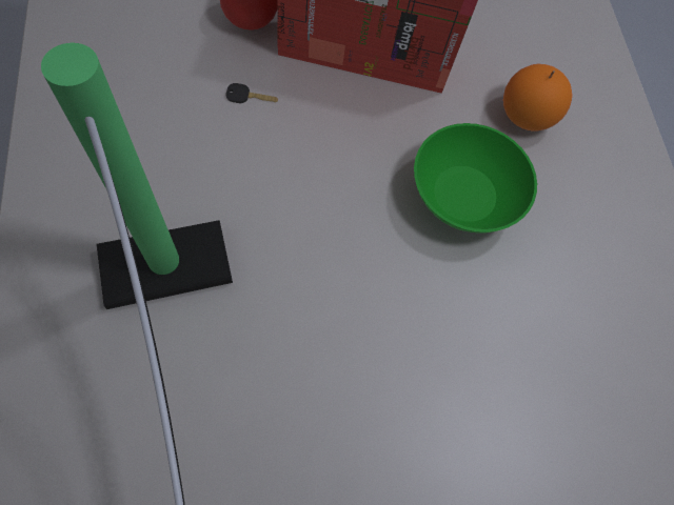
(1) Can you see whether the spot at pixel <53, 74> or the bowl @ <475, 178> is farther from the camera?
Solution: The bowl @ <475, 178>.
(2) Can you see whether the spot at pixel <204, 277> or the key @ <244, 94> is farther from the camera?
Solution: The key @ <244, 94>.
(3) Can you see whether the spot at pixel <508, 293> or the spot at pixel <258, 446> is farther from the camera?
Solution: The spot at pixel <508, 293>.
